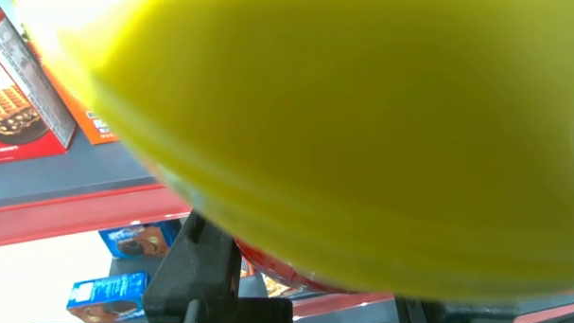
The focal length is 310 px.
Can you measure the spot at pixel (27, 54) to the spot at pixel (131, 216) in m?

0.175 m

What's the depth of the spot at pixel (131, 216) in this frame in m?

0.295 m

Looking at this photo, what's the depth of the spot at pixel (78, 107) in m?

0.297 m

Does the spot at pixel (82, 172) lie beyond 0.2 m of the camera? (Y/N)

Y

Give me the range from the camera to the spot at pixel (27, 54). (in m)

0.282 m

Determine whether the spot at pixel (107, 136) is located at a distance greater than 0.81 m from the camera. (Y/N)

N

Find the distance between the spot at pixel (120, 315) and the camera. (in m)

0.571 m

